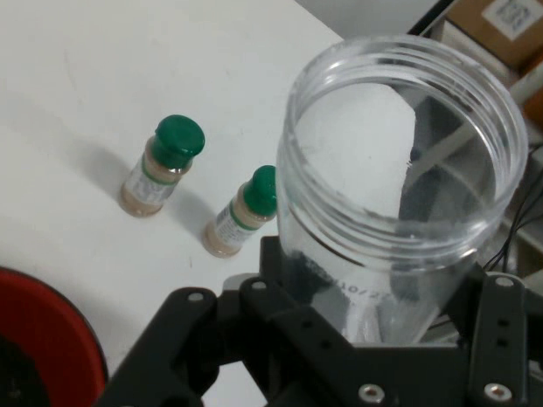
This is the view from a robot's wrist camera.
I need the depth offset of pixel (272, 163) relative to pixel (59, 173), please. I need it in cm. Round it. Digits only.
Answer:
13
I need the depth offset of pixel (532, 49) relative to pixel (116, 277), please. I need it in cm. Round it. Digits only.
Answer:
77
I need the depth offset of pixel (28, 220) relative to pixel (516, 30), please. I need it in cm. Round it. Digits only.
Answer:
-76
